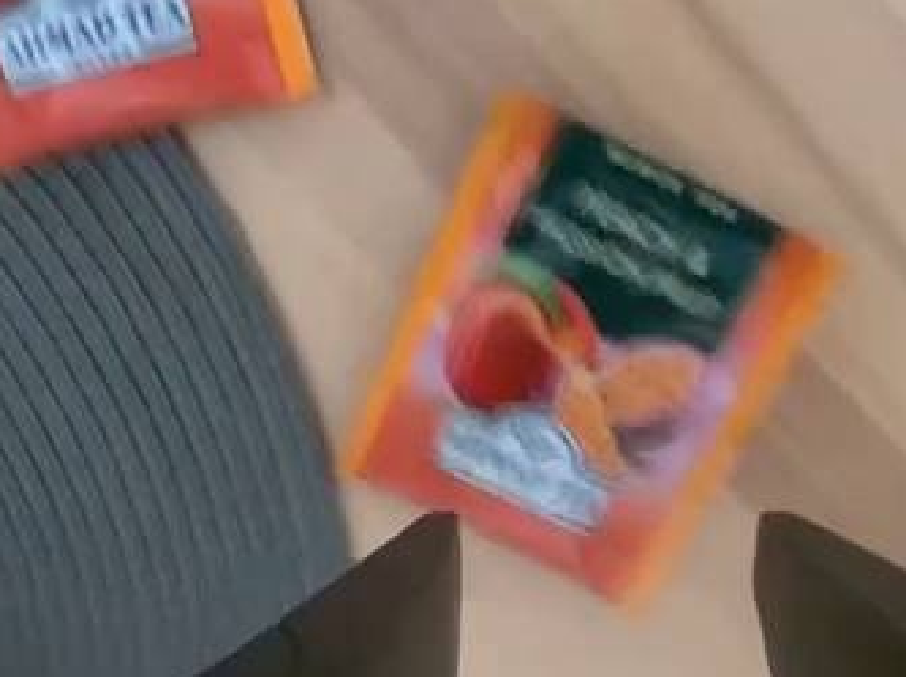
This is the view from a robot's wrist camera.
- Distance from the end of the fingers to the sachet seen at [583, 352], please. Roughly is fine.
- 5 cm
